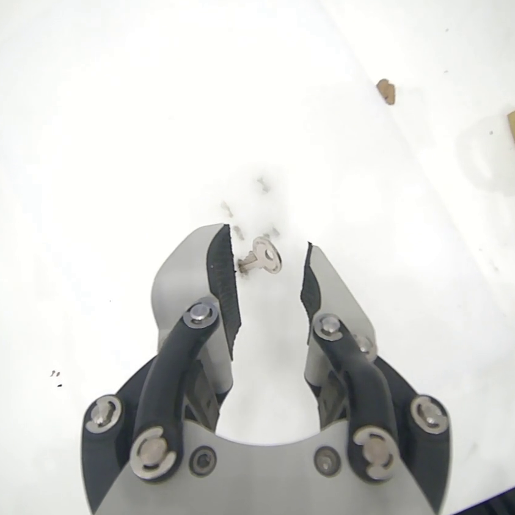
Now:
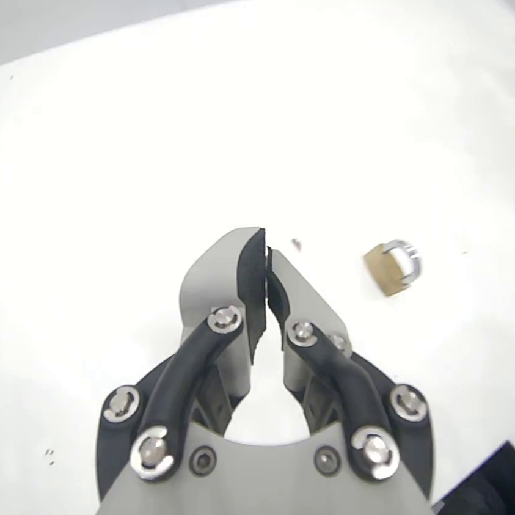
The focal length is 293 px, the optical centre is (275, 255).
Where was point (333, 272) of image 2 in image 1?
[448, 141]
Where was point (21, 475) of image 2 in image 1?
[30, 396]
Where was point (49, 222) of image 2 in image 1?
[3, 73]
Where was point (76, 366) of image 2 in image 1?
[67, 276]
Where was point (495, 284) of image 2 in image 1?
out of view
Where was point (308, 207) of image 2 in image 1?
[414, 16]
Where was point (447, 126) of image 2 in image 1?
out of view
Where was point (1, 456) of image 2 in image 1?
[6, 375]
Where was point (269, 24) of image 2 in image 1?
out of view
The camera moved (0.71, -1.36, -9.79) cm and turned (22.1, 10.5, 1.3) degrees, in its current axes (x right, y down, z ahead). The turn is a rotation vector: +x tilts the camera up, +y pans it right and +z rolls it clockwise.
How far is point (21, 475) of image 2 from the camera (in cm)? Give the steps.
Match in image 1: (30, 396)
Lens distortion: too large to triangulate
Estimated depth ≈ 19.9 cm
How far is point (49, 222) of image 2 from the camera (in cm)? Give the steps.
Match in image 1: (3, 73)
Lens distortion: too large to triangulate
Estimated depth ≈ 26.0 cm
